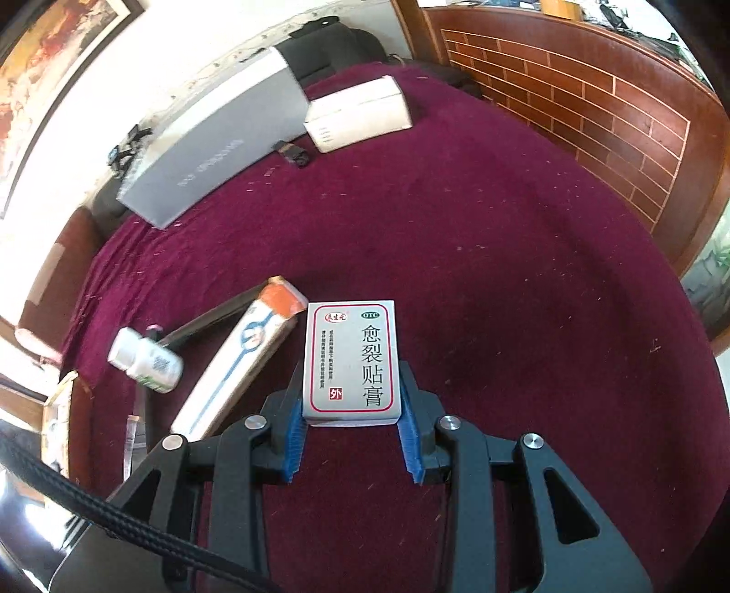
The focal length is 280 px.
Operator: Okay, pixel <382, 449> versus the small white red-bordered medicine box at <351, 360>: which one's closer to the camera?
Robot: Depth-wise, of pixel <382, 449> and the small white red-bordered medicine box at <351, 360>, the nearer is the small white red-bordered medicine box at <351, 360>.
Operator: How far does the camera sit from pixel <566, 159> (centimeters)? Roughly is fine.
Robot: Seen from the camera, pixel <566, 159> lies at a depth of 15 cm.
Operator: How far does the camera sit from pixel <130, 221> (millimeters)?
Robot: Pixel <130, 221> appears at a camera distance of 501 mm.
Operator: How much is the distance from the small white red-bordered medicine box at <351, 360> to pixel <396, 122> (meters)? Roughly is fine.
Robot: The distance from the small white red-bordered medicine box at <351, 360> to pixel <396, 122> is 0.25 m.
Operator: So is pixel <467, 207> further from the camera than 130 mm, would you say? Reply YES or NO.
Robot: YES.
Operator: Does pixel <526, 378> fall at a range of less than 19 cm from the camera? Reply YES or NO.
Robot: YES.
